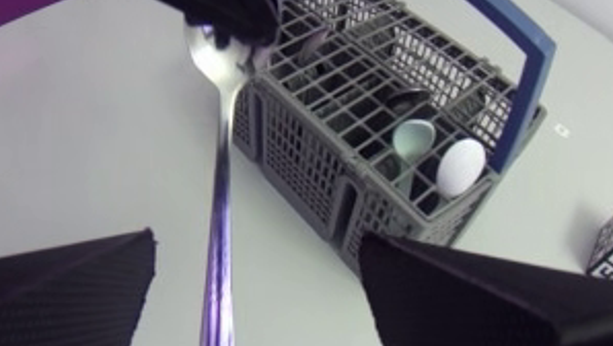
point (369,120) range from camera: 29.1 centimetres
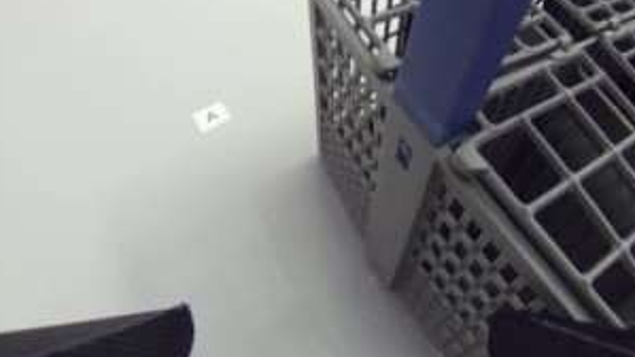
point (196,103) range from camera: 26.4 centimetres
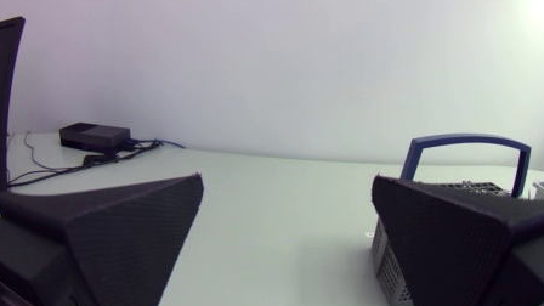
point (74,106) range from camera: 84.9 centimetres
